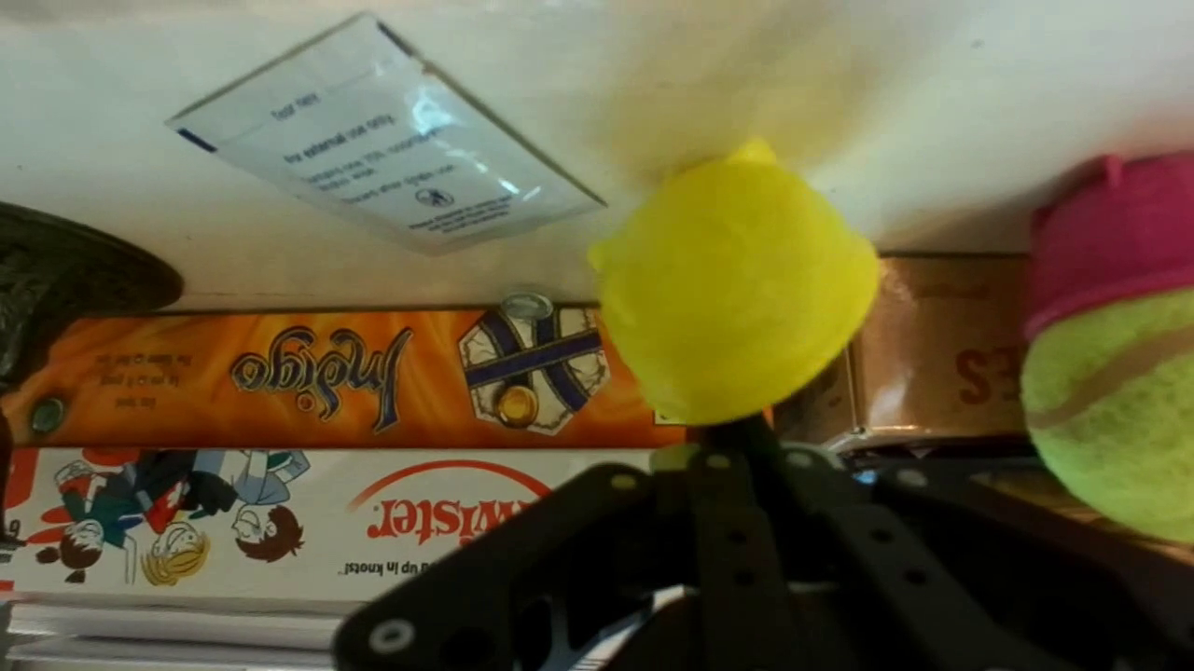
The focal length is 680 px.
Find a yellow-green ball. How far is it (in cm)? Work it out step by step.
Position in the image: (1118, 437)
Edge pixels: (1108, 305), (1108, 516)
Apparent span = 516 - 305 = 211 px
True span ≈ 4.7 cm
Distance from the camera = focal length * true span / apparent span = 680 * 4.7 / 211 = 15.1 cm
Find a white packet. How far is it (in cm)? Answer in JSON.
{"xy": [383, 159], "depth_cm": 15.2}
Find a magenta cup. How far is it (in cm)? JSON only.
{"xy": [1114, 238], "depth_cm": 15.0}
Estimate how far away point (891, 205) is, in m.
0.176
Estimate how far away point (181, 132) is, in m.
0.146
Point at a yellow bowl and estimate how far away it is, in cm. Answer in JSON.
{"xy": [738, 290], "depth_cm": 14.2}
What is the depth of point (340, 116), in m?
0.138
